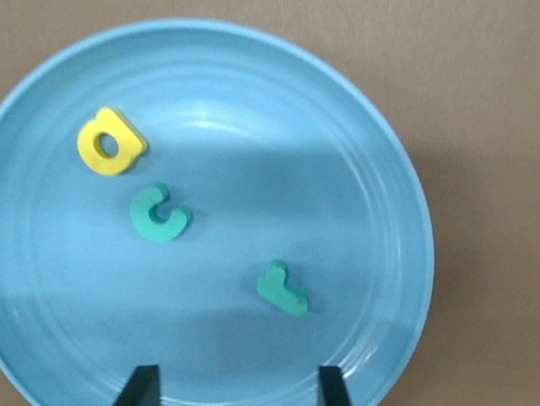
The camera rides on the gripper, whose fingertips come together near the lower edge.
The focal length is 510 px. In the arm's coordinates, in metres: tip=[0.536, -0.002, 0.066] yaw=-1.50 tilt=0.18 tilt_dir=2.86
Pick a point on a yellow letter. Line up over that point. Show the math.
Yellow letter: pixel (110, 122)
Going straight down, the gripper lands at: (255, 296)
Error right in the picture ~ -0.059 m
Error up in the picture ~ 0.080 m
Picture right, in the arm's axes = (cos(yaw), sin(yaw)) = (cos(-1.50), sin(-1.50)) = (0.071, -0.997)
Picture up, in the arm's axes = (-sin(yaw), cos(yaw)) = (0.997, 0.071)
Move = error right * picture right + error up * picture up = -0.059 * (0.071, -0.997) + 0.080 * (0.997, 0.071) = (0.076, 0.065) m
Goal = tip + move = (0.536, -0.002) + (0.076, 0.065) = (0.612, 0.063) m
Distance to move = sqrt(0.076**2 + 0.065**2) = 0.100 m
Already lined up (within 0.02 m)? 0.100 >= 0.02, so no
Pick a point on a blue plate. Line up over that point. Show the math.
Blue plate: pixel (288, 171)
Going straight down, the gripper lands at: (255, 296)
Error right in the picture ~ 0.015 m
Error up in the picture ~ 0.058 m
Picture right, in the arm's axes = (cos(yaw), sin(yaw)) = (cos(-1.50), sin(-1.50)) = (0.071, -0.997)
Picture up, in the arm's axes = (-sin(yaw), cos(yaw)) = (0.997, 0.071)
Move = error right * picture right + error up * picture up = 0.015 * (0.071, -0.997) + 0.058 * (0.997, 0.071) = (0.059, -0.011) m
Goal = tip + move = (0.536, -0.002) + (0.059, -0.011) = (0.595, -0.013) m
Distance to move = sqrt(0.059**2 + (-0.011)**2) = 0.060 m
Already lined up (within 0.02 m)? 0.060 >= 0.02, so no
